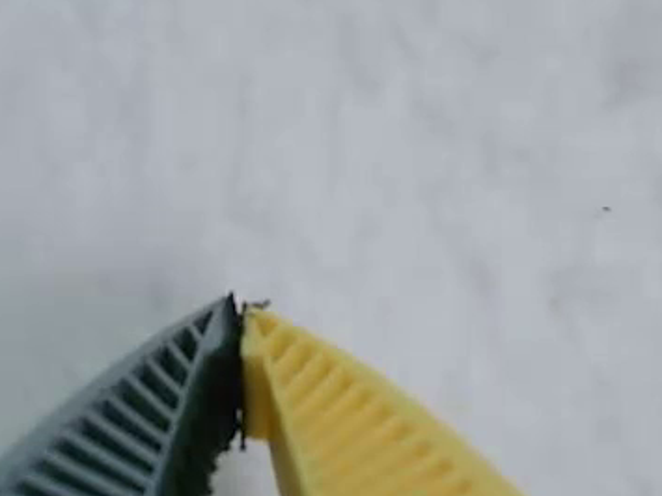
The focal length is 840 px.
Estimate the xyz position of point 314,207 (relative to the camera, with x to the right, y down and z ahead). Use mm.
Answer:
(-3, -7, 142)

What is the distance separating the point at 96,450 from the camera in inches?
3.80

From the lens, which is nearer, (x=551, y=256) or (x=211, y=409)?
(x=211, y=409)

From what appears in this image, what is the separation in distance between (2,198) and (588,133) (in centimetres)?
10.0

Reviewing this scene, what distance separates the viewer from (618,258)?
142 millimetres

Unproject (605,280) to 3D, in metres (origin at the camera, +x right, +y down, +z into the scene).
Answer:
(0.045, 0.005, 0.141)

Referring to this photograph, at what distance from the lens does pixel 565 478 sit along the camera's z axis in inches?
5.42

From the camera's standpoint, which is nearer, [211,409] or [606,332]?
[211,409]

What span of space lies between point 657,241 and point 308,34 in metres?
0.068

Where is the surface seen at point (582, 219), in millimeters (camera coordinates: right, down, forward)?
(42, -5, 142)

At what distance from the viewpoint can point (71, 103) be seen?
0.143m

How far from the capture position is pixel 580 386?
139 mm

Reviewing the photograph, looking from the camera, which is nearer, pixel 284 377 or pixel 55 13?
pixel 284 377

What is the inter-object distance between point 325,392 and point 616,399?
0.056 metres

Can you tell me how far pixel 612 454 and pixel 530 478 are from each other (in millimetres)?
14

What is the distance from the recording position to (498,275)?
141 mm

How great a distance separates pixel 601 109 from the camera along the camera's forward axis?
5.68 inches

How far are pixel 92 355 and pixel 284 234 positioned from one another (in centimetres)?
3.7

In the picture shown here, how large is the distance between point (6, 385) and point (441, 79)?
89 millimetres

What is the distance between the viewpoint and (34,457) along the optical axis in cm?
9.4

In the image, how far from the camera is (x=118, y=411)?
0.102m
